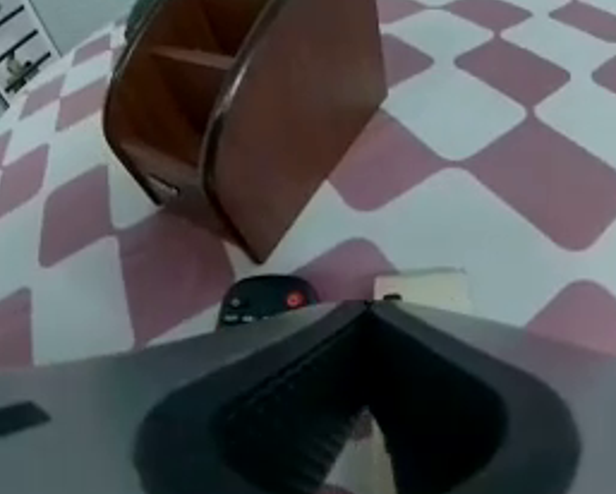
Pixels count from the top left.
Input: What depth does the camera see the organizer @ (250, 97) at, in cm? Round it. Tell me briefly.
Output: From the lens, the organizer @ (250, 97) is about 14 centimeters away.
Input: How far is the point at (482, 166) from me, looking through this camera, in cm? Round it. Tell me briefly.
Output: From the lens, the point at (482, 166) is about 19 centimeters away.
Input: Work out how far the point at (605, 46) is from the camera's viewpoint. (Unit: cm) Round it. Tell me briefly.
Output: The depth of the point at (605, 46) is 21 centimeters.
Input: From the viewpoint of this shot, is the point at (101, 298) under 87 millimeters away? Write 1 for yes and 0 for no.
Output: 0
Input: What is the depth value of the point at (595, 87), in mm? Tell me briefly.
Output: Seen from the camera, the point at (595, 87) lies at a depth of 195 millimeters.
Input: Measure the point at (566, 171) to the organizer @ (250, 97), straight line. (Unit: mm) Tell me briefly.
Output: A straight line from the point at (566, 171) to the organizer @ (250, 97) would be 179 millimeters long.
